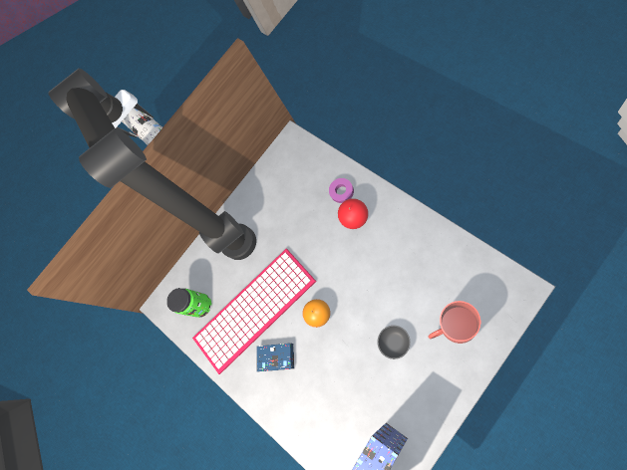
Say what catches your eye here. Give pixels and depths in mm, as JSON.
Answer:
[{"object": "jar", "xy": [188, 302], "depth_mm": 1194}, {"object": "bowl", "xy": [394, 342], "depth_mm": 1124}, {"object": "keyboard", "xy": [253, 311], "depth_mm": 1246}]

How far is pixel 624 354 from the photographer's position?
4.883ft

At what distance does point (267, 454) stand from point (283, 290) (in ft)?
2.870

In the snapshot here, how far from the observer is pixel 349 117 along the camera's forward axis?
206.0 centimetres

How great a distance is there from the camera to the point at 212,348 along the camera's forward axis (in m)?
1.251

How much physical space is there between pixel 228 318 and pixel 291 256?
0.240m

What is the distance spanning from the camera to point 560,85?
181.3 centimetres

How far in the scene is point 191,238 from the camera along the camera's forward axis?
1364 mm

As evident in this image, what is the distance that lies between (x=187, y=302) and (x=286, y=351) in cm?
28.4

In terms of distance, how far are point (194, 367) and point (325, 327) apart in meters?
0.970

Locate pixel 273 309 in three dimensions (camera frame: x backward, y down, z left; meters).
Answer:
(-1.228, 0.201, 0.106)

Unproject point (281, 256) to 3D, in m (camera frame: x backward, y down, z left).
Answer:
(-1.263, 0.060, 0.088)

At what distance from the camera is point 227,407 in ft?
6.078

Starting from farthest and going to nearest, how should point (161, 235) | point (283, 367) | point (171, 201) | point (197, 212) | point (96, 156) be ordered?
point (161, 235)
point (283, 367)
point (197, 212)
point (171, 201)
point (96, 156)

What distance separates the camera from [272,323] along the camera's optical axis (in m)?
1.229

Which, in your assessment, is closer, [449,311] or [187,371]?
[449,311]

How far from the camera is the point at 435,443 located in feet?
3.408
